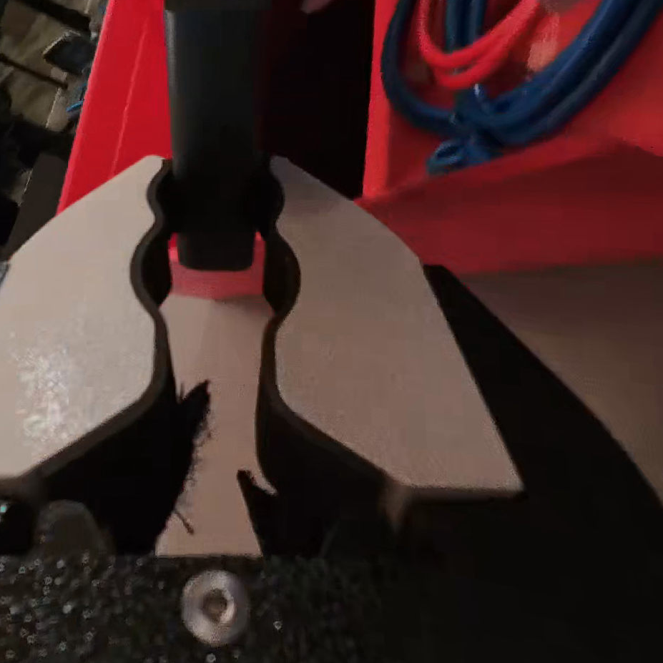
Ranking the spot at pixel x=391, y=367 and the spot at pixel x=485, y=20 by distance from the camera, which comes out farther?
the spot at pixel x=485, y=20
For my depth test, please say which of the spot at pixel x=541, y=340 and the spot at pixel x=28, y=461 is the farther object.
the spot at pixel x=541, y=340
farther from camera: the spot at pixel x=299, y=413 than the spot at pixel x=591, y=55? Answer yes or no.
no
Please report the distance between the lens and the spot at pixel x=182, y=413. Report lengths in inches.
14.1 inches
